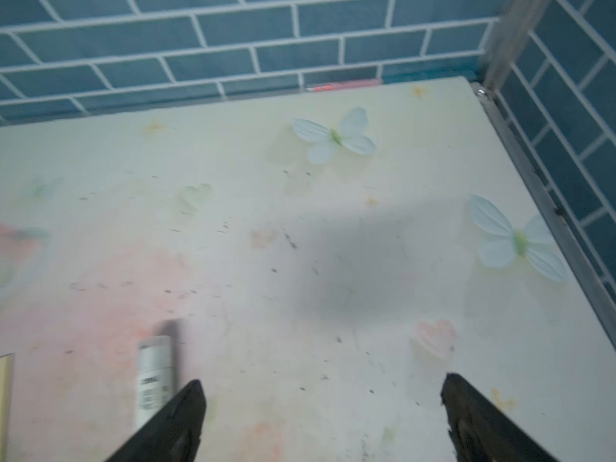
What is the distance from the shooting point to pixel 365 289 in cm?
25.5

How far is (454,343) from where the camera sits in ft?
0.74

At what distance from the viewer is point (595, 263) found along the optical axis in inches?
11.26

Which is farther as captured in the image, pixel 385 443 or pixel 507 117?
pixel 507 117

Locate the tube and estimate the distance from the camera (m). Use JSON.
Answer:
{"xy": [155, 375], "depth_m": 0.214}

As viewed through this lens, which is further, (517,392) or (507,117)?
(507,117)

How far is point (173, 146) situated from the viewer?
1.184ft

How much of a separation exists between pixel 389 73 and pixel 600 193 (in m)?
0.31

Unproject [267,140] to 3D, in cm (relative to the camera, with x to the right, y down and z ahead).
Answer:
(-5.2, -11.2, 35.5)

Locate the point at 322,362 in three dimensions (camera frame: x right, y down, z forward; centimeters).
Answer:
(1.4, 11.0, 22.8)

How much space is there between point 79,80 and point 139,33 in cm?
12.5

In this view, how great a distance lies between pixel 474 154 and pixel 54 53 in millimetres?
555

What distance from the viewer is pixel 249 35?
0.36 metres

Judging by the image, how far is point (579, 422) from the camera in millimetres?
193

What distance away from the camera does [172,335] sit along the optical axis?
249mm

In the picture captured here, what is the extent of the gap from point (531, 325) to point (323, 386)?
0.655 ft

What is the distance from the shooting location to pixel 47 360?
0.25 metres

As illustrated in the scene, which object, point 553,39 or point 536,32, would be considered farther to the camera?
point 536,32
